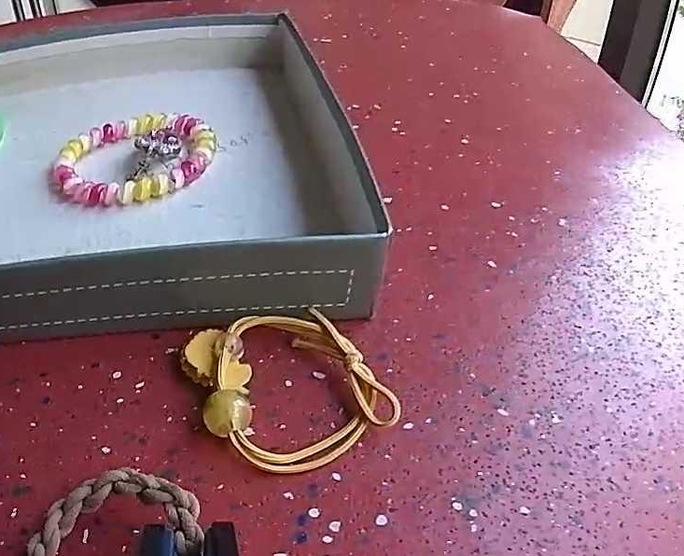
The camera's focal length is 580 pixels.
Does the grey tray @ column 31, row 312 appear closer to the camera than the point at column 304, row 113 in this picture? Yes or no?
Yes
Where along the depth axis is the red speckled table @ column 572, row 415, counting from the camera? Roughly is fine. Don't use digits.
One hundred eighty millimetres
So how far away from us is the point at column 545, row 509 in this picture? Roughly is fine. Don't use digits.
One hundred fifty-four millimetres
